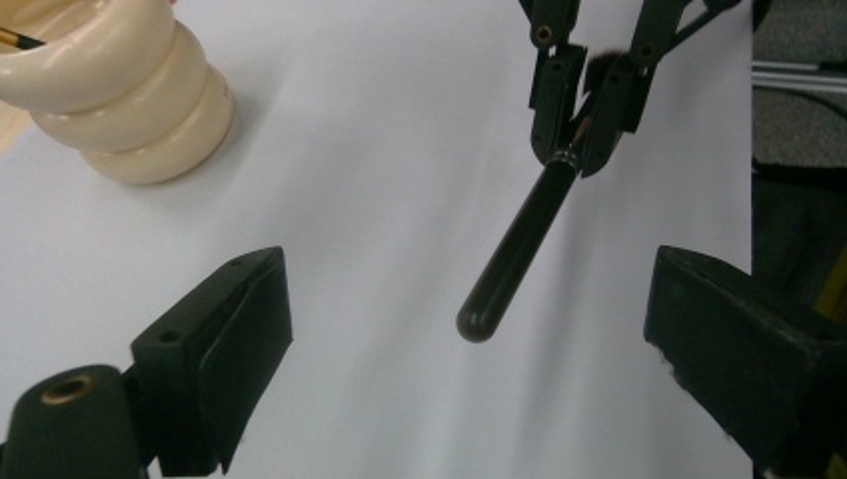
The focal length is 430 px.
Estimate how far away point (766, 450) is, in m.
0.07
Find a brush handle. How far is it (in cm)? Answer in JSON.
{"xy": [492, 294], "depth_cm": 12.7}
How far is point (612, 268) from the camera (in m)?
0.22
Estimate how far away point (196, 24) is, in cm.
37.1
